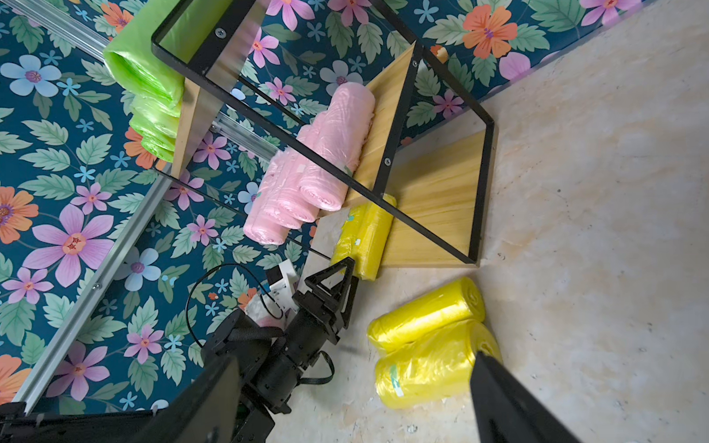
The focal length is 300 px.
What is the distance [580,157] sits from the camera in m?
0.32

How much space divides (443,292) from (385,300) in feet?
0.50

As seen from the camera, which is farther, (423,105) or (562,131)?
(423,105)

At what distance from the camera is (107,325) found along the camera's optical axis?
1.947 ft

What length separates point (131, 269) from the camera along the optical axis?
2.056 feet

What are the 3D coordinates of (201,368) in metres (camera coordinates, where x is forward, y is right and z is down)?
(0.682, -0.348, 0.309)

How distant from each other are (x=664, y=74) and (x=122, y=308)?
896 mm

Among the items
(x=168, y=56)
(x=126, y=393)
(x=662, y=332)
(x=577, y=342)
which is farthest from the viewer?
(x=126, y=393)

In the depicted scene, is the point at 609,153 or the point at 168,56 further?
the point at 609,153

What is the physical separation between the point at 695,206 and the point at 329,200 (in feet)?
0.97

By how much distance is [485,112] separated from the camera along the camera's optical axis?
1.381 feet

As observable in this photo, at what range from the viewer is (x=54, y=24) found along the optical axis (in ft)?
1.92

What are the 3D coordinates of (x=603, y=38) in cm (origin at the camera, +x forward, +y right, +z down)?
(35.5, 30.0, -20.7)

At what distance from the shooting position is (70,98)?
1.975ft

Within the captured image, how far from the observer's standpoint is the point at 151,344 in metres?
0.63

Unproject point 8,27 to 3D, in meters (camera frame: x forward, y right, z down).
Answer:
(0.557, -0.699, -0.365)

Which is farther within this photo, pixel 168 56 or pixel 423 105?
pixel 423 105

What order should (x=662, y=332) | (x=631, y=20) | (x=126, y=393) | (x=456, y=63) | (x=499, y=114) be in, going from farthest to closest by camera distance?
(x=126, y=393) → (x=456, y=63) → (x=499, y=114) → (x=631, y=20) → (x=662, y=332)

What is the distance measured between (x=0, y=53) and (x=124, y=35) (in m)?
0.67

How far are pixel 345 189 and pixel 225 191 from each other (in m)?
0.56

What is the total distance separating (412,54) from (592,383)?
1.104 ft

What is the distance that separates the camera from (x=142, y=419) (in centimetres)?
30.5

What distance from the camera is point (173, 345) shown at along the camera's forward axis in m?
0.66
